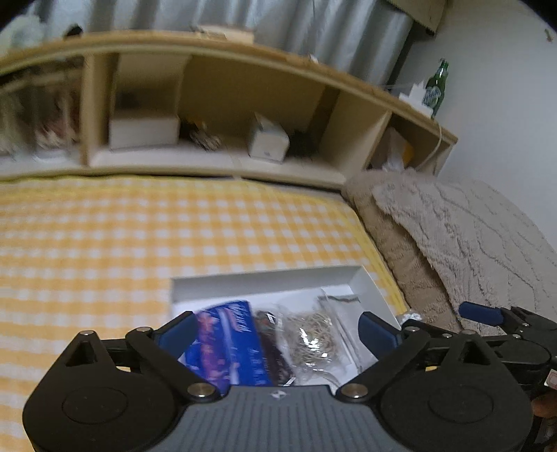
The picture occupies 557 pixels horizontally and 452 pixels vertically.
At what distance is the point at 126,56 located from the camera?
0.35 m

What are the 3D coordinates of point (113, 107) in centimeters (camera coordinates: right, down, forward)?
(-39.8, -35.3, 45.7)

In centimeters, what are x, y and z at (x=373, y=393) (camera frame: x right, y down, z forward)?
(2.5, 3.7, 5.8)

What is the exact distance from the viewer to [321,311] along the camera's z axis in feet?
1.31

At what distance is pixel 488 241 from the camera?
0.39 m

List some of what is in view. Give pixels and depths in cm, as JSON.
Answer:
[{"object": "yellow checked sheet", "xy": [139, 236], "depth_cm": 38.7}, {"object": "white box", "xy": [265, 283], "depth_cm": 38.1}, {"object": "small dark bag", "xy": [273, 344], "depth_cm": 31.8}, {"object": "pale flat pouch", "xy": [343, 313], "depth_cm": 39.2}, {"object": "blue packet", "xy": [228, 344], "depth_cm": 26.2}, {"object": "fluffy beige blanket", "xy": [470, 236], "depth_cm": 40.5}]

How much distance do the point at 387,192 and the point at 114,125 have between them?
65.1 centimetres

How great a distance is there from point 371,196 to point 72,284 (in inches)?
24.55

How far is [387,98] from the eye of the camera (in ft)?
1.73

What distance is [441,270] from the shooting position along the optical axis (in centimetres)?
42.5

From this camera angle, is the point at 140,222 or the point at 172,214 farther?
the point at 172,214

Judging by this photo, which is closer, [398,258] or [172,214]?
[172,214]

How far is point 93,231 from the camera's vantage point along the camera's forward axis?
35.7cm

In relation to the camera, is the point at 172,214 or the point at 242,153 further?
the point at 242,153

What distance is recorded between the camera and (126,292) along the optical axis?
0.32 meters

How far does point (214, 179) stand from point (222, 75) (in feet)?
1.08

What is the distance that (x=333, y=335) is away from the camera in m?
0.36
